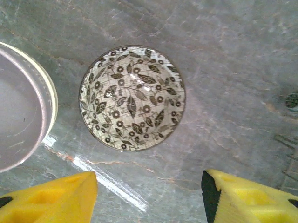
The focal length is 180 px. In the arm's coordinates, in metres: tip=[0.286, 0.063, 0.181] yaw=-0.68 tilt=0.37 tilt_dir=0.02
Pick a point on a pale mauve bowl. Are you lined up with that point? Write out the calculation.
Pale mauve bowl: at (18, 125)
Spot straight below the gripper: (116, 115)
Offset right in the picture ≈ -0.104 m
Offset up in the picture ≈ 0.002 m
Picture right, in the arm's axes = (cos(yaw), sin(yaw)) = (cos(-0.68), sin(-0.68)) = (0.778, -0.629)
Picture up, in the arm's axes = (-sin(yaw), cos(yaw)) = (0.629, 0.778)
Move = offset right * picture right + offset up * picture up = -0.104 * (0.778, -0.629) + 0.002 * (0.629, 0.778) = (-0.080, 0.067) m
Goal = tip + move = (0.286, 0.063) + (-0.080, 0.067) = (0.206, 0.130) m
Distance to move = sqrt((-0.080)^2 + 0.067^2) = 0.104 m
Lined up (within 0.02 m)? 0.104 >= 0.02, so no
